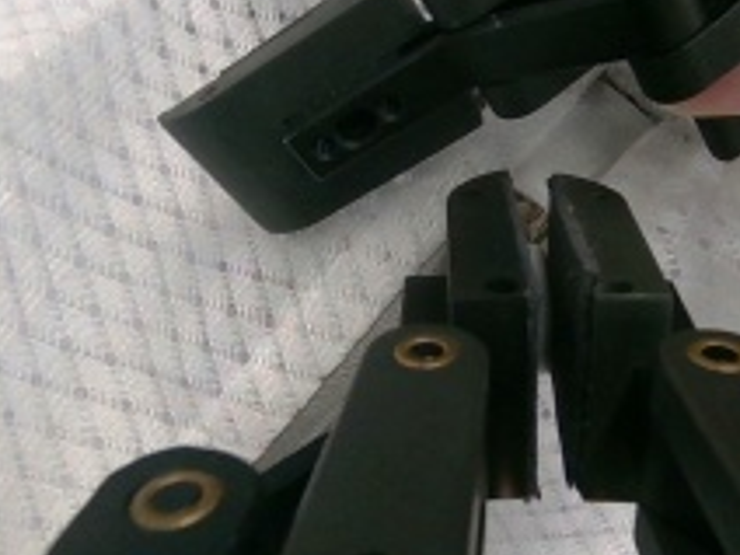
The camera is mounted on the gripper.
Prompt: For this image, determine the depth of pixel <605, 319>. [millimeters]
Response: 78 millimeters.

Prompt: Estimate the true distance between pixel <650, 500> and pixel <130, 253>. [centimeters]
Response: 10.2 centimeters.

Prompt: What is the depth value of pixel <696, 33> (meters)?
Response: 0.088 meters.

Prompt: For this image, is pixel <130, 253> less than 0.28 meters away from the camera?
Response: Yes.

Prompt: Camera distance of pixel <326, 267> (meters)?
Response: 0.151 meters.

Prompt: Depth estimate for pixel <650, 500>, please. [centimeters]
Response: 7.6 centimeters.

